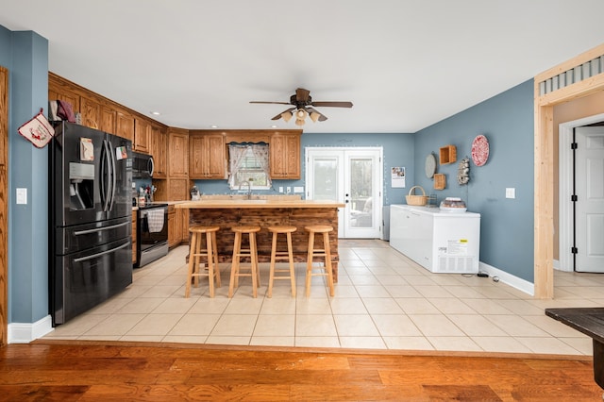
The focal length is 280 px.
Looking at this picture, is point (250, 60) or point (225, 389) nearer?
point (225, 389)

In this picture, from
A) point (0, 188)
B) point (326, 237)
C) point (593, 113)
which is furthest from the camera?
point (593, 113)

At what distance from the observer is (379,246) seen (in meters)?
5.55

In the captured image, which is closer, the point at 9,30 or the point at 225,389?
the point at 225,389

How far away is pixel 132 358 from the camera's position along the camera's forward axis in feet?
6.47

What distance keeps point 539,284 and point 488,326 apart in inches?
44.4

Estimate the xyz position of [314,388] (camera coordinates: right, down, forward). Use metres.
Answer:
(0.08, 1.12, 1.68)

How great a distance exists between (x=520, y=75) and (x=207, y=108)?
158 inches

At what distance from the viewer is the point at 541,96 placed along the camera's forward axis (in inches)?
116

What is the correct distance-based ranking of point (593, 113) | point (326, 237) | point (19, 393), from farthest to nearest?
point (593, 113) → point (326, 237) → point (19, 393)

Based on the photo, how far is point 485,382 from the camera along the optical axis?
67.9 inches

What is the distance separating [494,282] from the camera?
11.6 feet

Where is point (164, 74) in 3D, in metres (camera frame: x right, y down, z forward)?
(-1.48, -1.36, 3.04)

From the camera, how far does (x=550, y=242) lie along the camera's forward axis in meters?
2.97

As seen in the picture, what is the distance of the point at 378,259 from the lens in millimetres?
4613

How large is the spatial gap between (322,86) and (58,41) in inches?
98.2

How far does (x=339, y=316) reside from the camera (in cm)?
257

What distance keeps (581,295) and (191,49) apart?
15.6 feet

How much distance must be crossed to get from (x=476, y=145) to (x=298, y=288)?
10.3 ft

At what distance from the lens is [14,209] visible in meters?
2.17

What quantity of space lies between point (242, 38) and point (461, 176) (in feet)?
12.0

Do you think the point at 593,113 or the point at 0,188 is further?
the point at 593,113

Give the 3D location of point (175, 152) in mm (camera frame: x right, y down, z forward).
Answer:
(-2538, -972, 5648)
